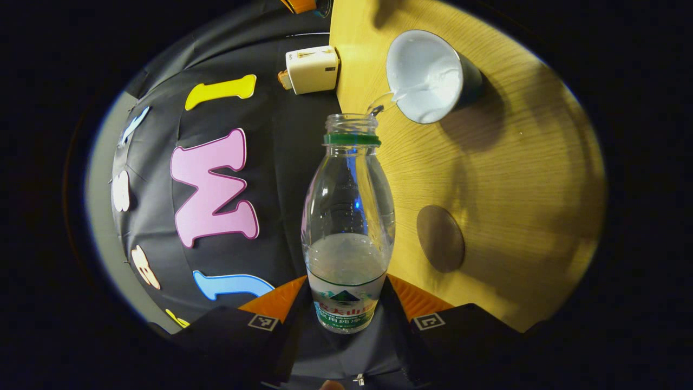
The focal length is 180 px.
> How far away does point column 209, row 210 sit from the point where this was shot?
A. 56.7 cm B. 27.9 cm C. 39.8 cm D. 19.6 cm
C
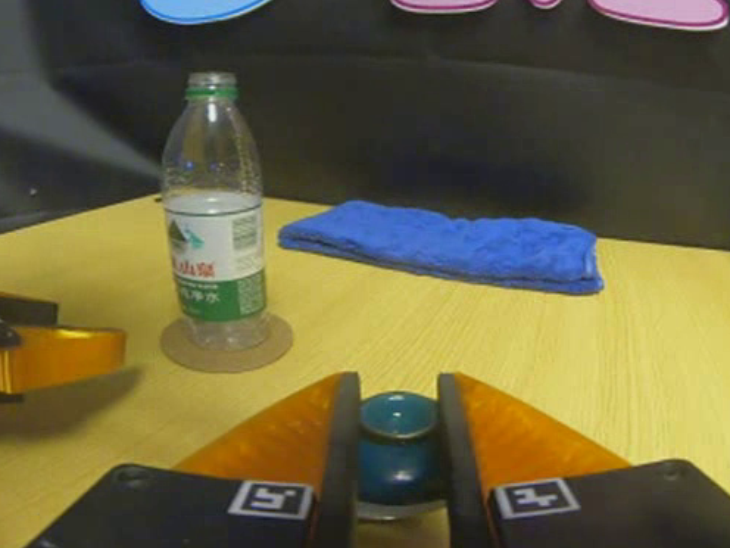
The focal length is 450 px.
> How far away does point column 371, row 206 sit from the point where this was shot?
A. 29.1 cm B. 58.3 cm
B
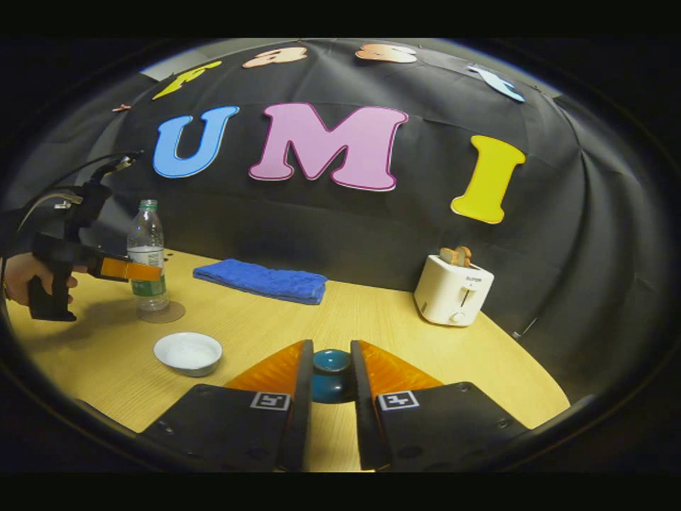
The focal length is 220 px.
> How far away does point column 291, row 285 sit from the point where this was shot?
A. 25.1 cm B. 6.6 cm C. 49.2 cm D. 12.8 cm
C
